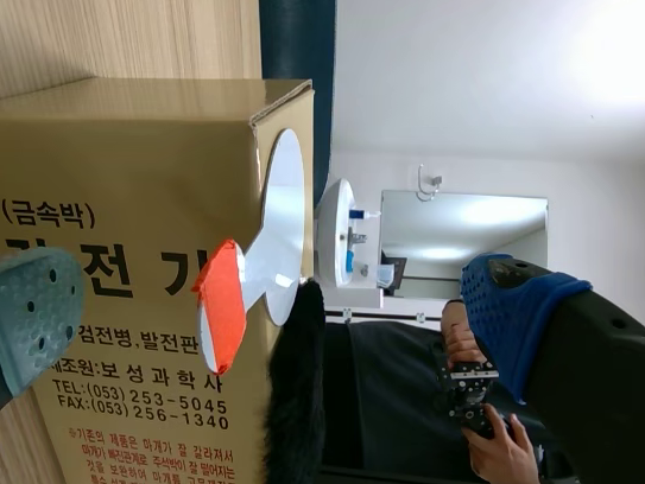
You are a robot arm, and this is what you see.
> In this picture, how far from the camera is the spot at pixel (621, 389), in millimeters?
69 mm.
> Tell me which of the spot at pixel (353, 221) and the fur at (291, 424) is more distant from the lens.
The spot at pixel (353, 221).
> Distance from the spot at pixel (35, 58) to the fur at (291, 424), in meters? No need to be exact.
0.18 m.
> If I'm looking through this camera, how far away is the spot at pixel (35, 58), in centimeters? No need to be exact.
18 cm.
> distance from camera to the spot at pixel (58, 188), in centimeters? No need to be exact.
15 cm.
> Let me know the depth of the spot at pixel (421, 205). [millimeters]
2905 mm.
